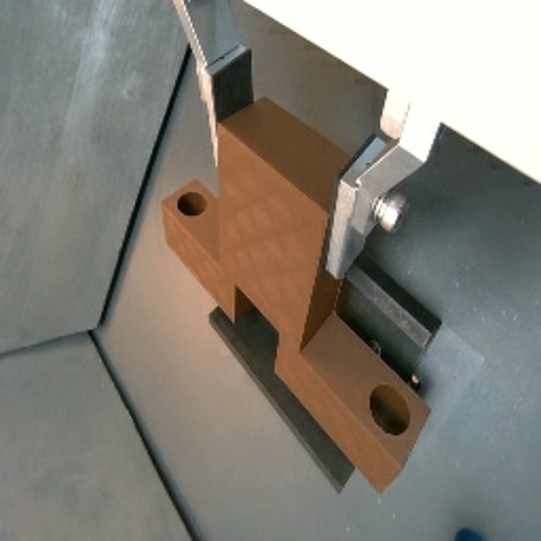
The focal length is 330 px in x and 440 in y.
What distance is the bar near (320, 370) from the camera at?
It's about 16.4 centimeters away.
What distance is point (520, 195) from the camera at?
It's about 16.8 centimeters away.
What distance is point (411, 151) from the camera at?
It's about 9.1 centimeters away.
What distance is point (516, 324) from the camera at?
It's about 16.8 centimeters away.
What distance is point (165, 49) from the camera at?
It's about 29.2 centimeters away.
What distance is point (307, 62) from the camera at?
It's about 23.6 centimeters away.
